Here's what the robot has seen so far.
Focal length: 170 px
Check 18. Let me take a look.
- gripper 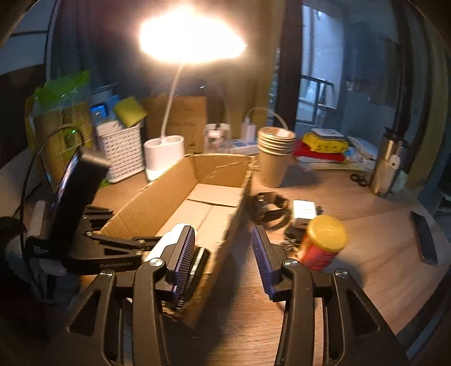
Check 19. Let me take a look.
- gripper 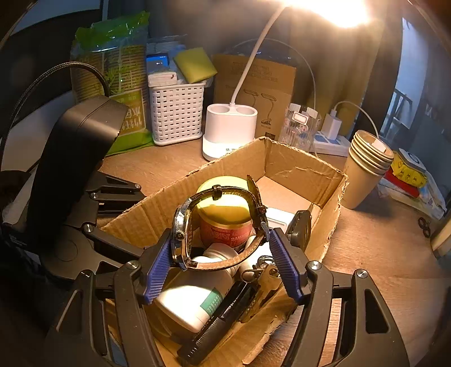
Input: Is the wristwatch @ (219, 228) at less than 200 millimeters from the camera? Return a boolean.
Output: True
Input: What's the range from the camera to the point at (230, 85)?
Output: 298 millimeters
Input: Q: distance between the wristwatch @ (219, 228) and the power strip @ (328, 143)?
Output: 340 millimeters
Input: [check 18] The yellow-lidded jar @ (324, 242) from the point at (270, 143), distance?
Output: 198 millimeters
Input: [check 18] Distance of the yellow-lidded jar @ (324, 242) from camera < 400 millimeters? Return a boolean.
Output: True
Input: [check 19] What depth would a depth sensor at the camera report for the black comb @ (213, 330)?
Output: 100 millimeters
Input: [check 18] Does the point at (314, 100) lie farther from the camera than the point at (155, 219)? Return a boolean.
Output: True
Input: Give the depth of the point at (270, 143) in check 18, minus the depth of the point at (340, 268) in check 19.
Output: 143 millimeters
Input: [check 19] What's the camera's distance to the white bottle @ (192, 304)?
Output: 94 millimeters
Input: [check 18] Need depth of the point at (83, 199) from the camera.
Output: 105 millimeters
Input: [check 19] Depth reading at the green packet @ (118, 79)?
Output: 201 millimeters
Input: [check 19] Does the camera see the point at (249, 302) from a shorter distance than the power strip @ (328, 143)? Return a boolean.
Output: True
